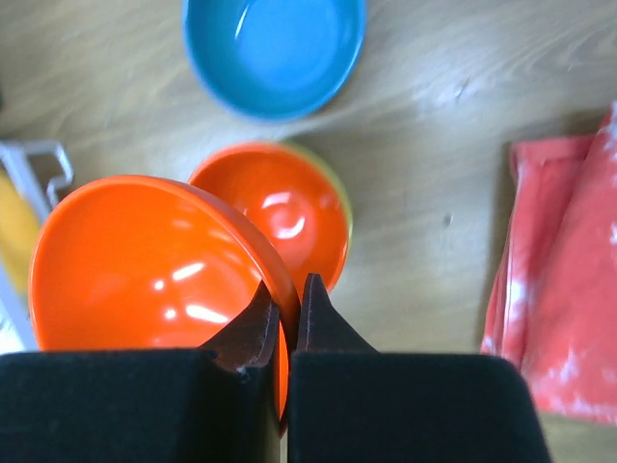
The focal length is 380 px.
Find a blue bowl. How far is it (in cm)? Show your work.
Pixel: (275, 53)
Edges: (189, 60), (357, 60)
Span in the image = 357 − 189 = 168 px
True span ≈ 10.9 cm
Depth = focal length × true span / span in the image = 380 × 10.9 / 168 = 24.7 cm
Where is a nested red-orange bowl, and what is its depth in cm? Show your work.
Pixel: (280, 207)
Edges: (231, 146), (344, 263)
Span in the image = √((344 − 231)² + (263 − 146)²) = 163 px
True span ≈ 9.3 cm
Depth = focal length × true span / span in the image = 380 × 9.3 / 163 = 21.7 cm
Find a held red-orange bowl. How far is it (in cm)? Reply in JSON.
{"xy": [145, 260], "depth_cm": 16.4}
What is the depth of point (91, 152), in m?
0.33
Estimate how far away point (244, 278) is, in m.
0.16
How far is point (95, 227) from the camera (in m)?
0.15
